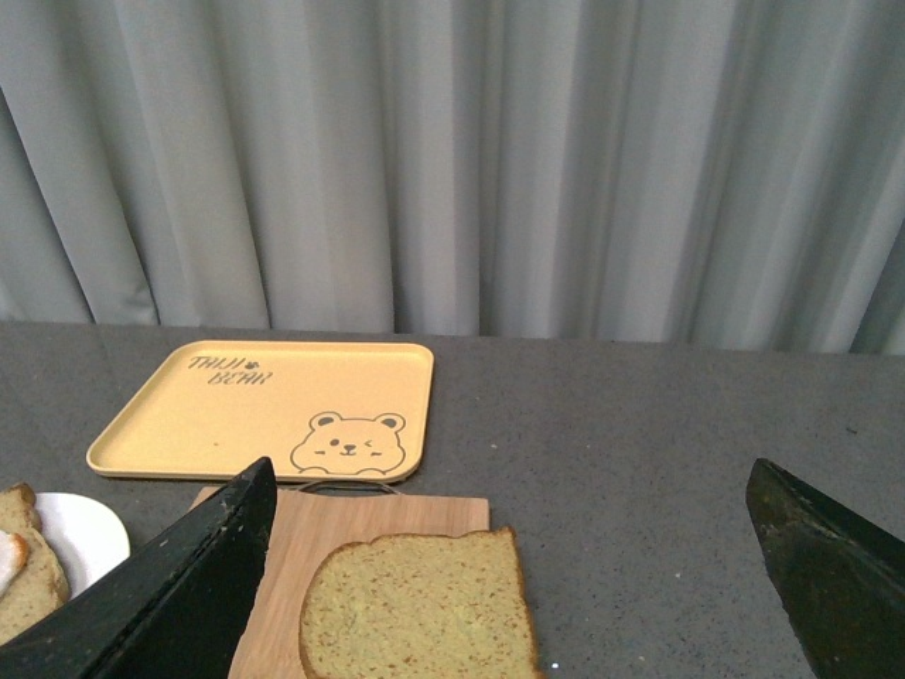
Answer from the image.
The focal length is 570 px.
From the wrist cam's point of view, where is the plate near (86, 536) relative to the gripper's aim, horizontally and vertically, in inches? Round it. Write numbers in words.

left by eleven inches / down by ten inches

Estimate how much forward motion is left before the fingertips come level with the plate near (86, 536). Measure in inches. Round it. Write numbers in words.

eight inches

